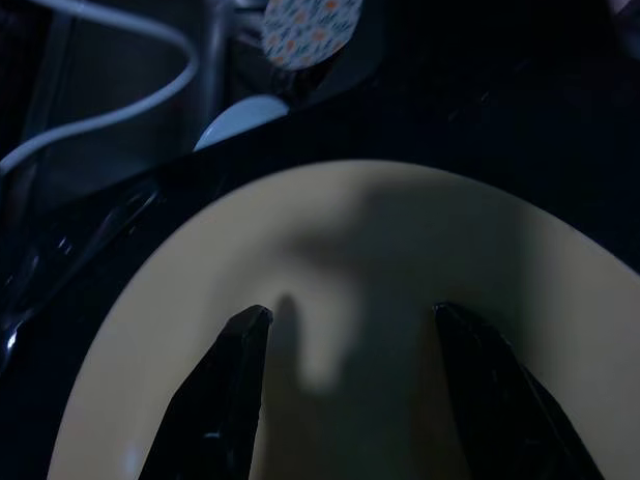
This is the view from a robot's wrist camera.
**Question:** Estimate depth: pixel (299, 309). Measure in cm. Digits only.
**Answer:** 13.3

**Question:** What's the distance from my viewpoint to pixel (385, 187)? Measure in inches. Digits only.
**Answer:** 4.8

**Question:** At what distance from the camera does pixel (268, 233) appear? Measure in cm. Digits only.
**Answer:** 14.0

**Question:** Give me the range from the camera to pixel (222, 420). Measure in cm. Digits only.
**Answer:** 7.2

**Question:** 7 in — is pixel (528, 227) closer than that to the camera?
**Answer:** yes

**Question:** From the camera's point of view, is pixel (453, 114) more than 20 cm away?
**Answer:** no

